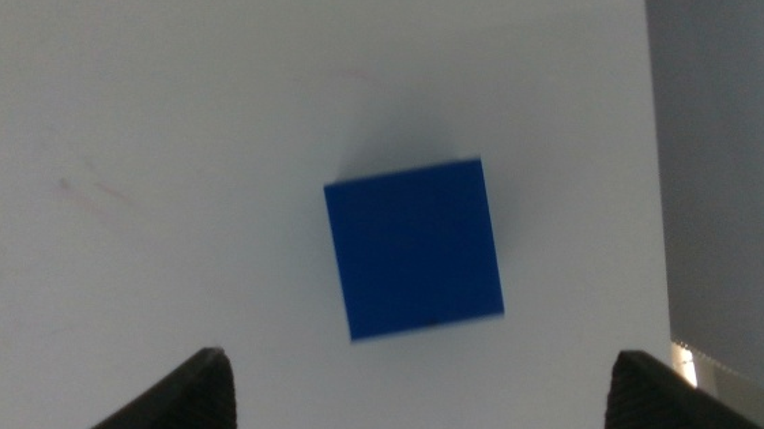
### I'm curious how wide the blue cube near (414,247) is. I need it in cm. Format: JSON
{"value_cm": 4.9}

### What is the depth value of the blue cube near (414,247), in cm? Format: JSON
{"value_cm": 18.8}

